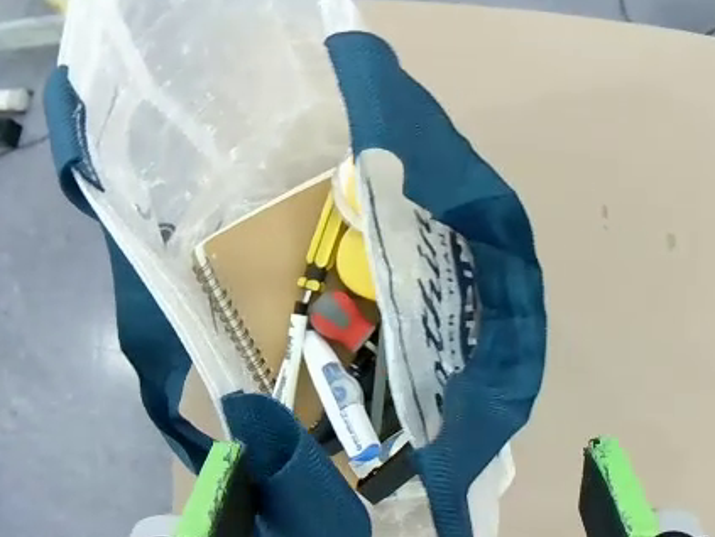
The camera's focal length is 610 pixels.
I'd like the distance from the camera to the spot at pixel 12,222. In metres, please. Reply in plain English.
Seen from the camera, the spot at pixel 12,222 lies at a depth of 1.44 m.
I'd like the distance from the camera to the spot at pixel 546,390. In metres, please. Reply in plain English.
Seen from the camera, the spot at pixel 546,390 lies at a depth of 0.43 m.
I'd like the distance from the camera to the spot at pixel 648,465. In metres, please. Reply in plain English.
Seen from the camera, the spot at pixel 648,465 lies at a depth of 0.42 m.
